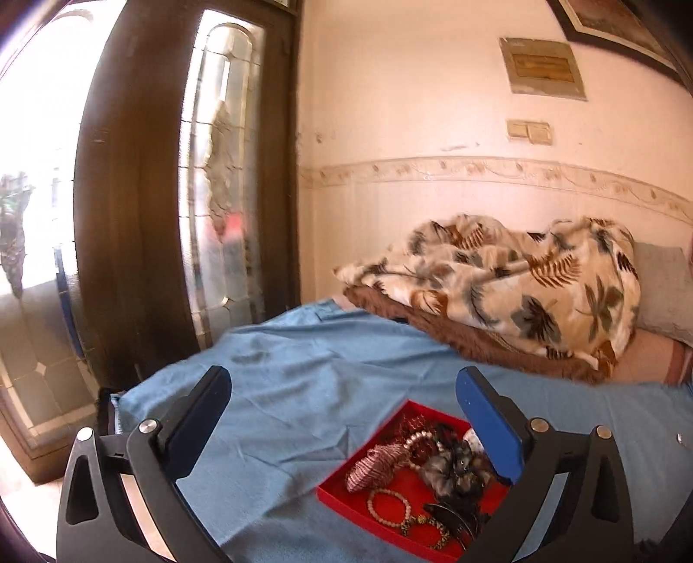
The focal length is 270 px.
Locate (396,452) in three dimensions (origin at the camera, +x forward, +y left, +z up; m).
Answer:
(0.298, -0.067, -0.211)

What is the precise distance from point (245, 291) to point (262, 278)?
106mm

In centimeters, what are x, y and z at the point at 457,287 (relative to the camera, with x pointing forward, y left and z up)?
(66.3, -29.9, 1.0)

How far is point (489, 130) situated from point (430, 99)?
27.4 cm

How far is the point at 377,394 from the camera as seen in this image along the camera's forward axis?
0.50 metres

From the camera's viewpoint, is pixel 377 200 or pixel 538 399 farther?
pixel 377 200

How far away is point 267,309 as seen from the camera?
1.22 metres

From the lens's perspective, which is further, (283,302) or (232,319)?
(283,302)

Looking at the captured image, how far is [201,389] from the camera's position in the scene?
84 millimetres

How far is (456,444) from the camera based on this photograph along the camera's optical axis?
0.31m

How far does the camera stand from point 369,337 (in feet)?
2.35

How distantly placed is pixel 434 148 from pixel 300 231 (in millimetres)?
738

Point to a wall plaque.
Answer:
(542, 69)

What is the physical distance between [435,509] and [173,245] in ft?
3.31

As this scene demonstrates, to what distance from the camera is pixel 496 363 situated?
0.58 meters

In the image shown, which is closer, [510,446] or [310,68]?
[510,446]

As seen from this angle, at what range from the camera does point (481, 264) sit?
69.2cm

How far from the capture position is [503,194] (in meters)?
0.78
